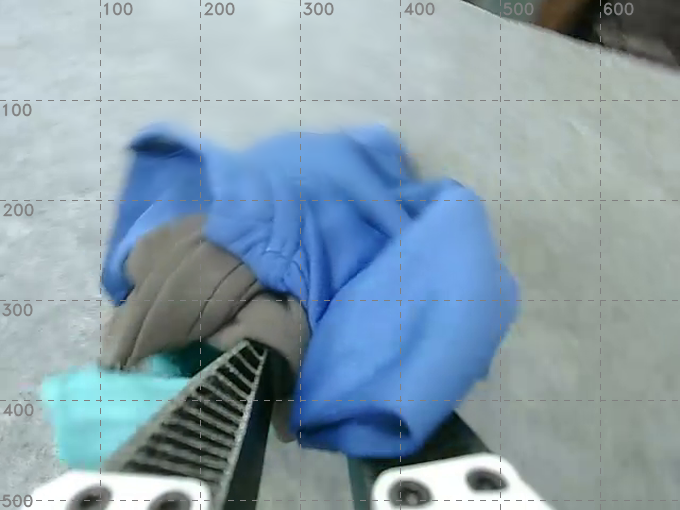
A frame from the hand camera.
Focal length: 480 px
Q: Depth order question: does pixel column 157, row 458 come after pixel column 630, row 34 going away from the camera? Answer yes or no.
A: No.
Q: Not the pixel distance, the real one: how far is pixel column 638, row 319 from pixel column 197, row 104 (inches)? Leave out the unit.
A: 14.1
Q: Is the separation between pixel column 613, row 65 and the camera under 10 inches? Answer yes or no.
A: No.
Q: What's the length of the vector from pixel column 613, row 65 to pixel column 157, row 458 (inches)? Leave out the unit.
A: 17.1
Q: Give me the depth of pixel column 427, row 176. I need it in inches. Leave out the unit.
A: 14.2
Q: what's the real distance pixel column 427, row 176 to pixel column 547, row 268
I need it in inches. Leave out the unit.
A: 4.2
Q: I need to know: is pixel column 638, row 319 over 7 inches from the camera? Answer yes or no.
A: Yes.
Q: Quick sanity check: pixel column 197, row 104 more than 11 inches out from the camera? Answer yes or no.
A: Yes.
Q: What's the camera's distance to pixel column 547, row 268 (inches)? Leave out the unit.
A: 13.4
